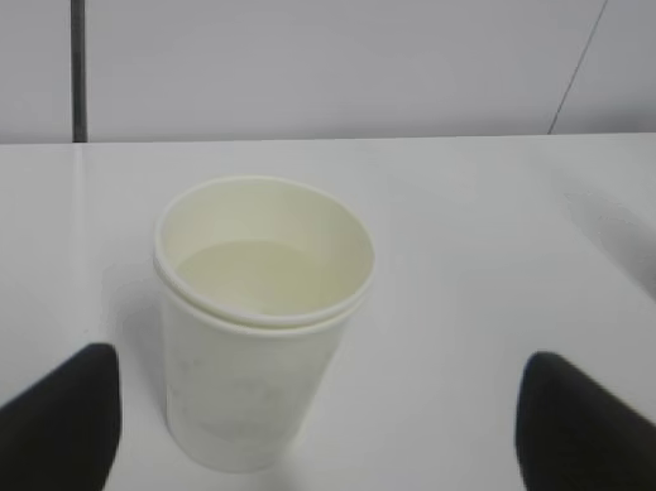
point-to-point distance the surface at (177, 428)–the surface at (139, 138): 23.9 centimetres.
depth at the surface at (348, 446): 24.2 centimetres.
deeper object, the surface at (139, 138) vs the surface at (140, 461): The surface at (139, 138).
